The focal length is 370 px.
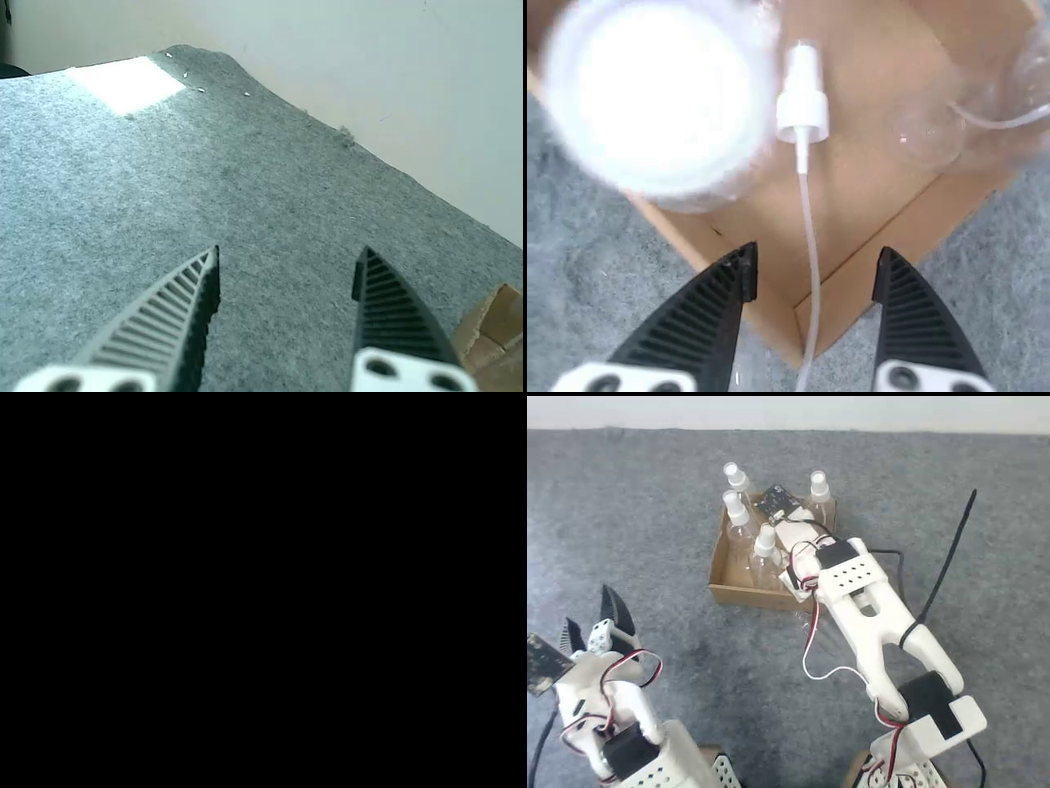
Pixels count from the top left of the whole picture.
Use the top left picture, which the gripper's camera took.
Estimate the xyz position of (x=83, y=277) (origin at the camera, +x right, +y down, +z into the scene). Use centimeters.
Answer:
(-12.5, 5.7, 26.4)

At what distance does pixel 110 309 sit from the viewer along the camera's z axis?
0.838 feet

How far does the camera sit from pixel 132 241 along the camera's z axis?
0.298 meters

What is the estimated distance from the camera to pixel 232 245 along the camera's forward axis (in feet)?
1.066

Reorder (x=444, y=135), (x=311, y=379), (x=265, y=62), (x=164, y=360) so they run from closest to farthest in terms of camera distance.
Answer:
(x=164, y=360) < (x=311, y=379) < (x=444, y=135) < (x=265, y=62)

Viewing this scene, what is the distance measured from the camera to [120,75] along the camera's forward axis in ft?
1.495

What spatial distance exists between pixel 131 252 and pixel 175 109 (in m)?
0.207

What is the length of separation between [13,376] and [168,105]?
0.312 metres

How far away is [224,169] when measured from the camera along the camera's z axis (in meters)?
0.387

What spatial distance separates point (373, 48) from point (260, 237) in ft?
1.006

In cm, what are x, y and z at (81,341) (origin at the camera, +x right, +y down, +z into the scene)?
(-11.4, 9.2, 23.7)

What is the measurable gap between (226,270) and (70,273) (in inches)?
4.51

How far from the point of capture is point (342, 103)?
0.552 m

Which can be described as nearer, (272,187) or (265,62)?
(272,187)

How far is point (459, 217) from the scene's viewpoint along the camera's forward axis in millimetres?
472

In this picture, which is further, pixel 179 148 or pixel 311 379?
pixel 179 148

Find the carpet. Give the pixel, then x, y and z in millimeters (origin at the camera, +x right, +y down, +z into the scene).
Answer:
(164,164), at (-95, -34, 368)

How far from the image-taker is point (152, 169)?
359 millimetres
